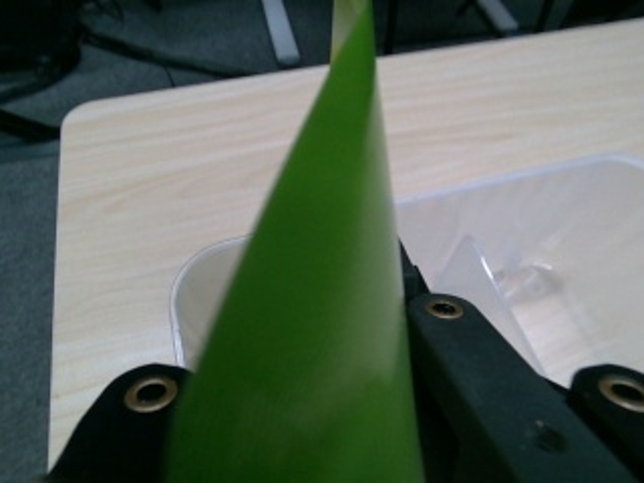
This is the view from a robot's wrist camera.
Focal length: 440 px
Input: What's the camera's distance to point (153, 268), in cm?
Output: 27.5cm
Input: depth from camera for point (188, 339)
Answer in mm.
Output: 169mm
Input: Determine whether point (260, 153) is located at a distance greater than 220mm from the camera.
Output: yes
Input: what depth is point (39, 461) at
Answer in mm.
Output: 748mm
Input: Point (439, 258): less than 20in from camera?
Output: yes
